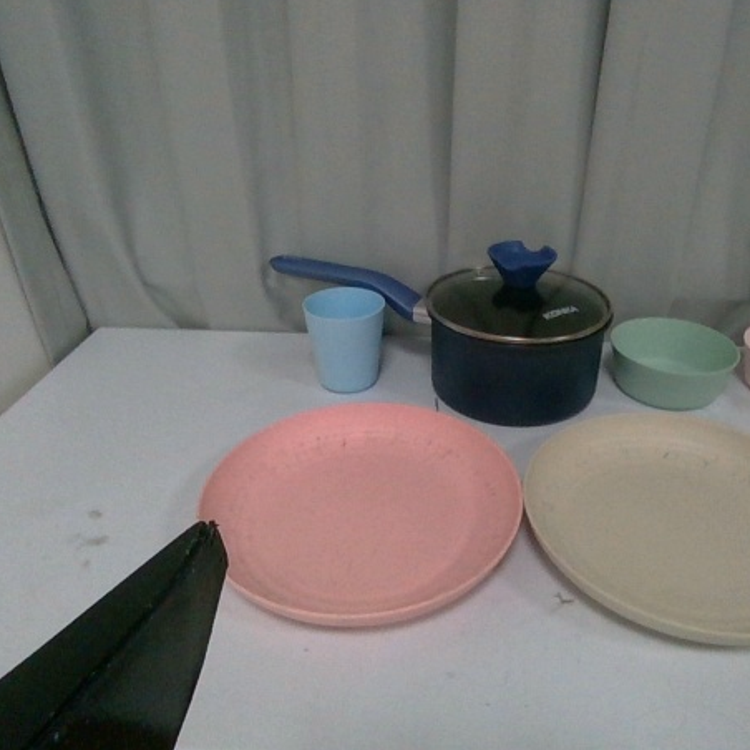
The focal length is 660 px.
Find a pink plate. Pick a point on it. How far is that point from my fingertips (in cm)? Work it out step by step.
Where the fingertips would meet: pixel (475, 529), depth ≈ 10.2 cm
Pink plate: pixel (360, 513), depth ≈ 48.3 cm
Forward = object depth - fingertip depth = 48.3 - 10.2 = 38.1 cm
Right of the fingertips ≈ -5.0 cm
Down from the fingertips ≈ 6.9 cm
Straight-line distance = √(forward² + right² + down²) = √(38.1² + (-5.0)² + 6.9²) = 39.0 cm
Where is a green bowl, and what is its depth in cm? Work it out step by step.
Position in the image: (671, 380)
Opposite edges: (613, 363), (735, 363)
Apparent span = 735 - 613 = 122 px
Actual span ≈ 11.1 cm
Distance = focal length · actual span / apparent span = 660 · 11.1 / 122 = 60.0 cm
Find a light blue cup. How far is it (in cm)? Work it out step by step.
Position in the image: (342, 314)
Opposite edges: (344, 287), (344, 392)
Apparent span = 392 - 287 = 105 px
Actual span ≈ 10.3 cm
Distance = focal length · actual span / apparent span = 660 · 10.3 / 105 = 64.7 cm
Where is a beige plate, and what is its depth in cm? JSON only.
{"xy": [652, 508], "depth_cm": 48.6}
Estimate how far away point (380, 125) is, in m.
0.601
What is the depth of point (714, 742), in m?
0.337
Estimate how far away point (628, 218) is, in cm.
63.4
